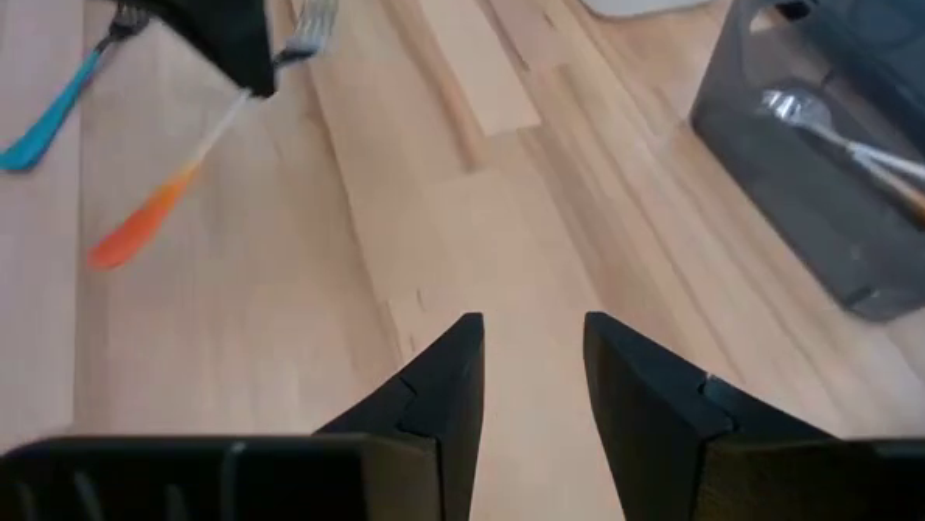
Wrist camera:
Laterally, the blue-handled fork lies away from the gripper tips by 0.274 meters left.
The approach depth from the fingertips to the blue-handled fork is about 0.207 meters.
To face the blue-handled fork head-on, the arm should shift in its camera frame up.
